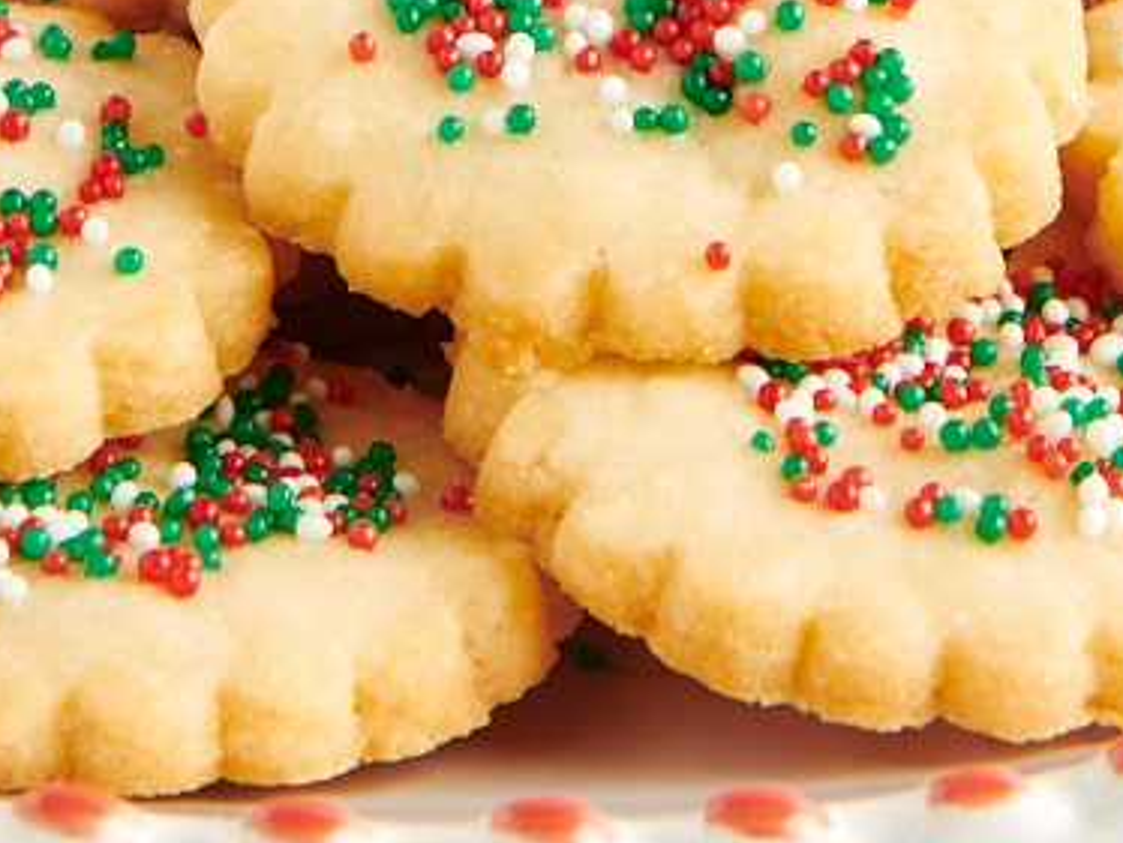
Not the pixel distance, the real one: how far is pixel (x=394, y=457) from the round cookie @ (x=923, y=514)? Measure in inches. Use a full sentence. The distance from pixel (x=394, y=457) to the round cookie @ (x=923, y=514) is 1.4 inches.
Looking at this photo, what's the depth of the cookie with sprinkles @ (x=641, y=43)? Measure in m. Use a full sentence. The depth of the cookie with sprinkles @ (x=641, y=43) is 0.453 meters.
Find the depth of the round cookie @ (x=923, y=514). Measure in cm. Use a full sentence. From where the picture was taken, the round cookie @ (x=923, y=514) is about 43.8 centimeters away.
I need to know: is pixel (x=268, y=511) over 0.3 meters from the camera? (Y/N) Y
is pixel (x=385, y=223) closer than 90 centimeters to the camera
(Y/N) Y
